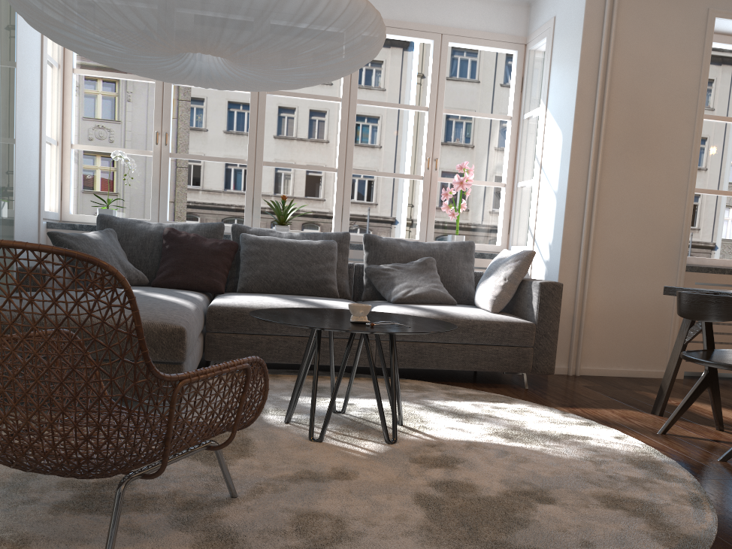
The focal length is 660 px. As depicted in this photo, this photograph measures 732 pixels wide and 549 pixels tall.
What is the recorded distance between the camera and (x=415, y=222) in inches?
2181

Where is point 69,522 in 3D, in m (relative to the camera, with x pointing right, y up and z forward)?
(-0.75, -0.63, 1.65)

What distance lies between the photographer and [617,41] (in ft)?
14.9

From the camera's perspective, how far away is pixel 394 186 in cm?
5802

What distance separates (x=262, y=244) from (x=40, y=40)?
191cm

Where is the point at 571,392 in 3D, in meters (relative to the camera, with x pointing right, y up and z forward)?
(1.23, -0.71, 3.93)

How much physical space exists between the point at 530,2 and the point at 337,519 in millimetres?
4765

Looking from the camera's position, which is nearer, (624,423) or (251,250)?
(624,423)

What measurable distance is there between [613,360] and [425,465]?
2803 millimetres

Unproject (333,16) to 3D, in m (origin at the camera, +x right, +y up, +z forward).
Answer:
(-0.11, 0.89, 2.39)

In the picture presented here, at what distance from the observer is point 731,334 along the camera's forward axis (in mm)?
4836

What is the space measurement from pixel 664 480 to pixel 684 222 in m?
2.83

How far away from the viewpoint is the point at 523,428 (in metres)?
2.93

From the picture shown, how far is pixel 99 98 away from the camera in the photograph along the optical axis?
58.8 metres

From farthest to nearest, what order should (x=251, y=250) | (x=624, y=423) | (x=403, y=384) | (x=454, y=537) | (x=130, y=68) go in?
(x=251, y=250) → (x=403, y=384) → (x=624, y=423) → (x=130, y=68) → (x=454, y=537)

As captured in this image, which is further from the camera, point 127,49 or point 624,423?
point 624,423

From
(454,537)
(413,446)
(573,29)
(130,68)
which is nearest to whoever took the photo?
(454,537)

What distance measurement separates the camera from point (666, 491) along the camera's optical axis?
7.26 feet

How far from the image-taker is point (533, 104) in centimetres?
2908

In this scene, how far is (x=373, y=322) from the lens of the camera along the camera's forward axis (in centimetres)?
262

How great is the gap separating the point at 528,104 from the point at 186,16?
54.0ft

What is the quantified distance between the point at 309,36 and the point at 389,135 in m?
56.7

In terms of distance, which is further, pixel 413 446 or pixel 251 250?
pixel 251 250
